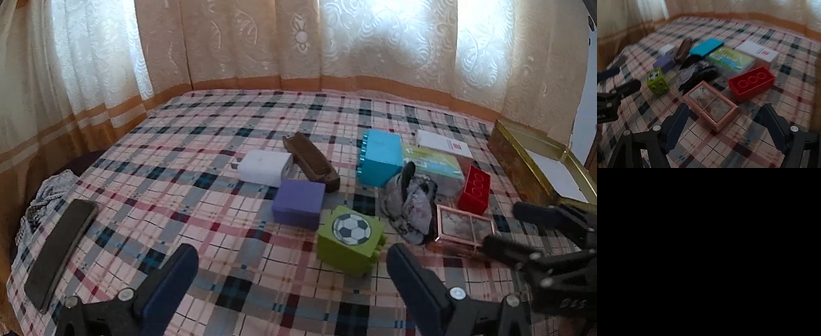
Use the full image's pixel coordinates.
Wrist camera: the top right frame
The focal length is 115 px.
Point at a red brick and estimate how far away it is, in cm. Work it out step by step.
Pixel: (751, 83)
Opposite edges: (747, 71), (757, 94)
Span in pixels = √((757 - 747)² + (94 - 71)²) = 25 px
Real span ≈ 3.7 cm
Distance = focal length × real span / span in pixels = 115 × 3.7 / 25 = 17.0 cm
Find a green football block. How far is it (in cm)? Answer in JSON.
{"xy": [657, 82], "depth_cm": 16.5}
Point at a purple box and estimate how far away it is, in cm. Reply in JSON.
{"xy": [664, 62], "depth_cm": 21.9}
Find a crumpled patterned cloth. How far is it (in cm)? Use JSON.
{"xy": [695, 74], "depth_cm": 17.0}
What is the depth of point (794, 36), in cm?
28.3
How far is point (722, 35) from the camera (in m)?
0.325
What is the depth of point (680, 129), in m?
0.079
